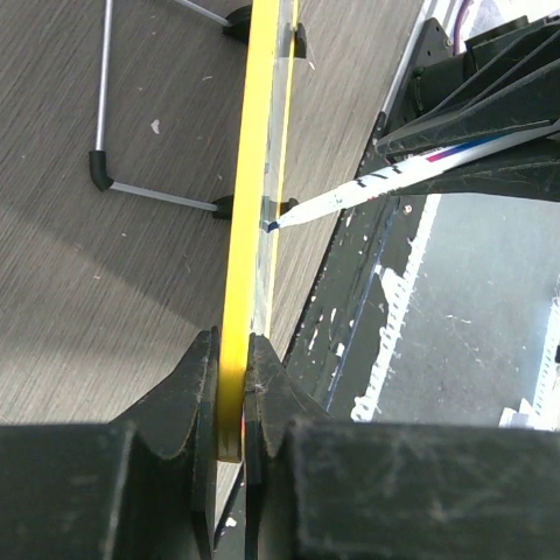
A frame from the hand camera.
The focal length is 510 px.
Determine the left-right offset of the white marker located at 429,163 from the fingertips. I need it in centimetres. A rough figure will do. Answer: 8 centimeters right to line up with the white marker located at 429,163.
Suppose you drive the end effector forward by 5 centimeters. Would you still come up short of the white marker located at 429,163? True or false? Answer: true
